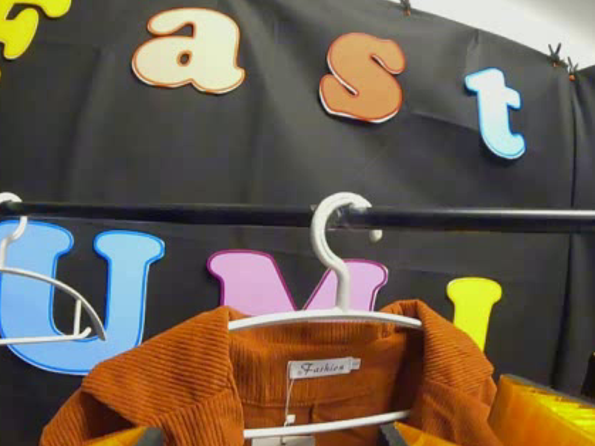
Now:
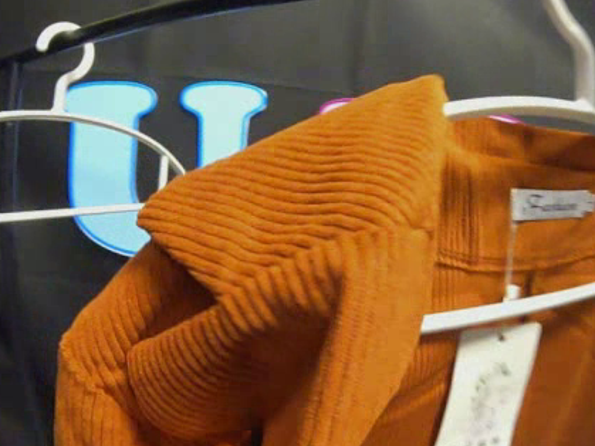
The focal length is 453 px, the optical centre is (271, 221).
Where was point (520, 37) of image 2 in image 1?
[384, 183]
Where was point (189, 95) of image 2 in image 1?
[101, 241]
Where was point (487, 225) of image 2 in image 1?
[271, 382]
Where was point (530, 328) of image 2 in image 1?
[306, 439]
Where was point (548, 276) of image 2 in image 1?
[327, 407]
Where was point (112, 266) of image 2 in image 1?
[30, 375]
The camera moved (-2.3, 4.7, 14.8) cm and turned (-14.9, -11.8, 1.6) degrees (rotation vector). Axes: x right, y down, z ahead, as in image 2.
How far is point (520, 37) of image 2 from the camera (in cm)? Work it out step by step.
Match in image 1: (384, 183)
Lens distortion: too large to triangulate
Depth by eye: about 66.3 cm
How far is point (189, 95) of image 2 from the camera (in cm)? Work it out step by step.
Match in image 1: (101, 241)
Lens distortion: too large to triangulate
Depth by eye: about 66.2 cm
